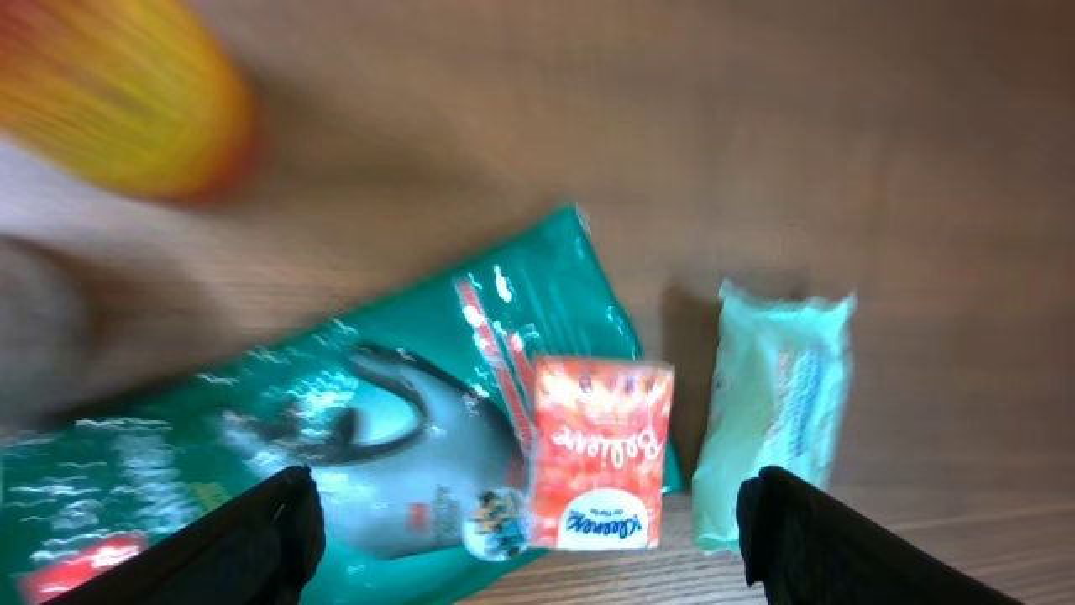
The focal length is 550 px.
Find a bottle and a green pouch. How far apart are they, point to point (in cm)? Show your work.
Bottle: at (125, 91), depth ≈ 12.2 cm
Green pouch: at (781, 377), depth ≈ 23.2 cm
Difference in the image plane ≈ 21.3 cm
Depth difference = 23.2 - 12.2 = 11.0 cm
Straight-line distance = √(difference in the image plane² + depth difference²) = √(21.3² + 11.0²) = 24.0 cm
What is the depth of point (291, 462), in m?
0.20
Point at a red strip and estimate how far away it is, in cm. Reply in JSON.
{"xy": [467, 294], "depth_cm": 21.9}
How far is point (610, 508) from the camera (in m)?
0.21
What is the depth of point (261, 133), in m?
0.21
